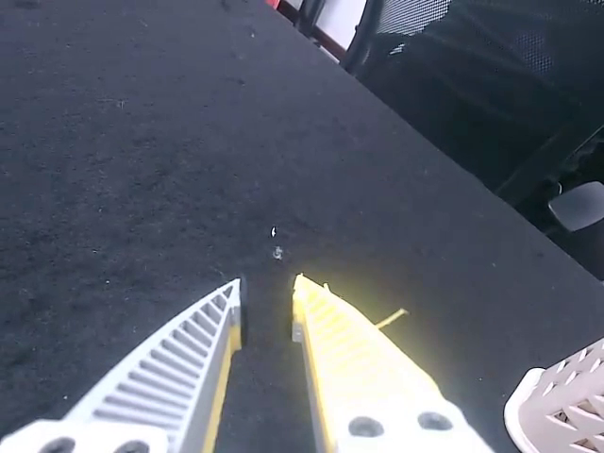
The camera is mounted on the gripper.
Work out how far point (159, 326) is from the camera's viewpoint. Answer: 8.3 inches.
What depth does the camera see point (546, 424) at? Answer: 9.2 inches.
What's the distance between the basket located at (562, 407) and point (186, 252)? Answer: 8.6 inches.
Could you work out the distance between point (159, 326) and point (328, 348)? Answer: 5.2 inches.
If you stretched a string from point (235, 238) straight to point (466, 311), how long would it be? Answer: 6.8 inches.
What's farther from the viewpoint: the basket located at (562, 407) or point (328, 348)? Answer: The basket located at (562, 407).
